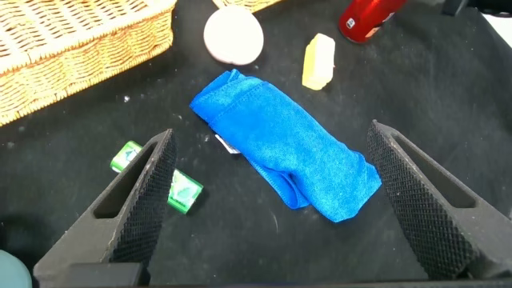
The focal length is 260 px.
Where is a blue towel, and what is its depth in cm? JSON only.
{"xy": [318, 174], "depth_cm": 24.6}
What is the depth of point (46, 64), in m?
0.21
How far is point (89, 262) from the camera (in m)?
0.06
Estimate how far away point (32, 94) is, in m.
0.22
